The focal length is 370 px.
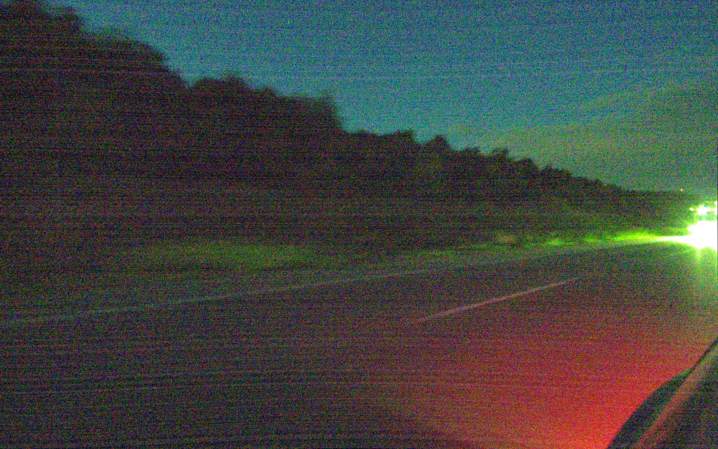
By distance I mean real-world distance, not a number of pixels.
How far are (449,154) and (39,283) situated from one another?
5245cm

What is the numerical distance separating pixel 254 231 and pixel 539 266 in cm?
1072

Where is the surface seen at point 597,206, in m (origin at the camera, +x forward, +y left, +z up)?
(53.81, -35.25, 1.90)

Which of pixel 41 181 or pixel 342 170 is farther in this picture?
pixel 342 170

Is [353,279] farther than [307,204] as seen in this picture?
No

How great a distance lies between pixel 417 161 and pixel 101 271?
24323 mm

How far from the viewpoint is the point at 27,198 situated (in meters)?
12.1

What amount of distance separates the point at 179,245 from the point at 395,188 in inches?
771

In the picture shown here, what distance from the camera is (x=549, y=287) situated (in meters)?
8.44

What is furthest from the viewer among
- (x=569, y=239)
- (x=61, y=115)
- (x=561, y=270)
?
(x=569, y=239)

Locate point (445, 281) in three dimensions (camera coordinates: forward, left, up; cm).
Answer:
(944, -233, -150)

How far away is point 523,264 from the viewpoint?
13.3 m

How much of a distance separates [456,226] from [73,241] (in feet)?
67.5

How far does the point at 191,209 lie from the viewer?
49.2ft

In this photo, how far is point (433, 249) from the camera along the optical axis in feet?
60.9

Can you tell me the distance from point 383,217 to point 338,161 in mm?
8050

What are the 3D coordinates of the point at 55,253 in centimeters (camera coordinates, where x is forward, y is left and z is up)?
(1059, 851, -91)

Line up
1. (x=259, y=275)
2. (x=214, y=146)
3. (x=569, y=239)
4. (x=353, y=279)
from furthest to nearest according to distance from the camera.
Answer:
(x=569, y=239)
(x=214, y=146)
(x=259, y=275)
(x=353, y=279)

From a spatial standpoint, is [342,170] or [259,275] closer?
[259,275]

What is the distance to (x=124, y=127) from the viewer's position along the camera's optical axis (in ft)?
83.8

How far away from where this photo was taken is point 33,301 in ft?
23.0

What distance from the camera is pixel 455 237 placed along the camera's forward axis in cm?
2210

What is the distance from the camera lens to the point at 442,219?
24.5 meters
